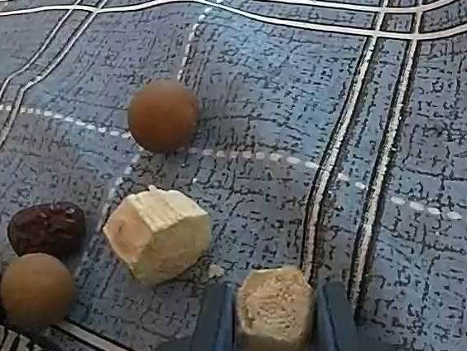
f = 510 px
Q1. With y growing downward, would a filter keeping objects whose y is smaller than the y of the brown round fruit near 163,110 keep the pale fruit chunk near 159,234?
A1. no

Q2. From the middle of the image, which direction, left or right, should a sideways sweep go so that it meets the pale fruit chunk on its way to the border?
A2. left

